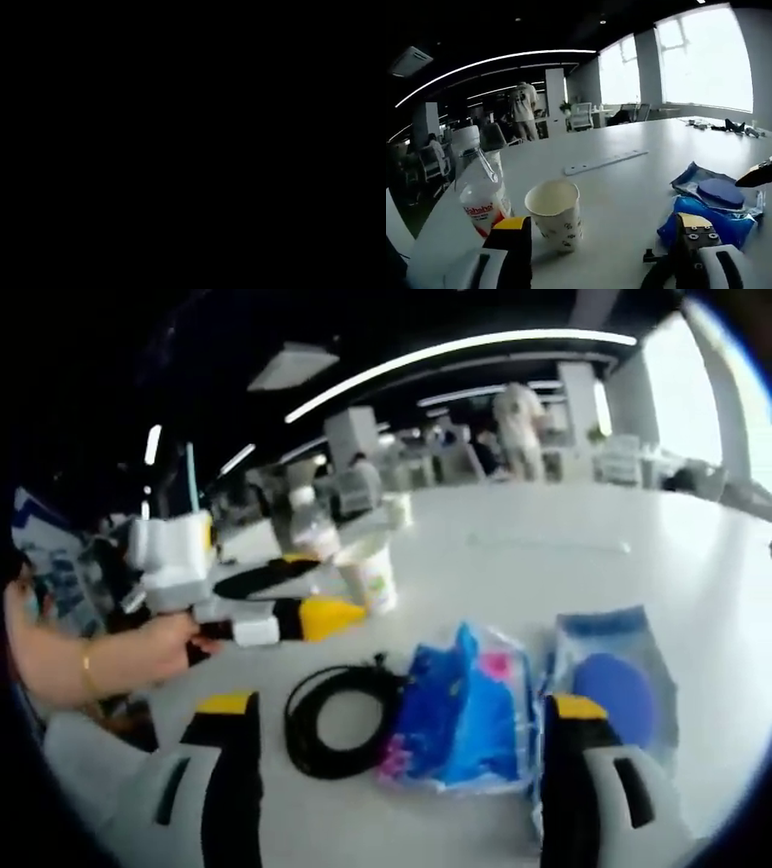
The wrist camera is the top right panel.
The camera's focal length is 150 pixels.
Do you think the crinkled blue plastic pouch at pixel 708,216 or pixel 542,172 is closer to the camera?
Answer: The crinkled blue plastic pouch at pixel 708,216
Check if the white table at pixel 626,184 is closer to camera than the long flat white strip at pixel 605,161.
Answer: Yes
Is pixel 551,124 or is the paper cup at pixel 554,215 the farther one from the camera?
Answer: Pixel 551,124
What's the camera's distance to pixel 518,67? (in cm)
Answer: About 443.6 centimeters
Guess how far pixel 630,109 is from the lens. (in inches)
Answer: About 104.5 inches
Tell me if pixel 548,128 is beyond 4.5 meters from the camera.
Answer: No
